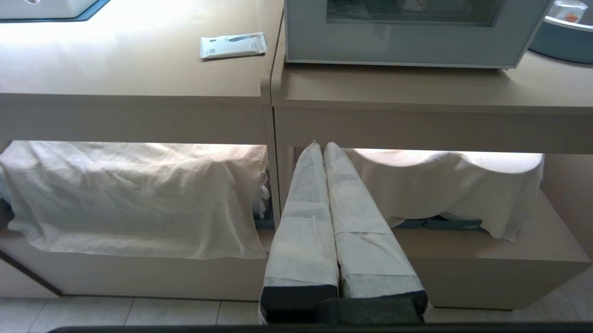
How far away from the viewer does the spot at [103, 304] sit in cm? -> 109
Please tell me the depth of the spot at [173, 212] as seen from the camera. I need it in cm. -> 80
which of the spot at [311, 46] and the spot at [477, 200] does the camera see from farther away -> spot at [477, 200]
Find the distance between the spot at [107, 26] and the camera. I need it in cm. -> 64
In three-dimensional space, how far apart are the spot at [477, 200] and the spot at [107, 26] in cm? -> 95
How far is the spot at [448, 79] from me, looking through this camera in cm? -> 49
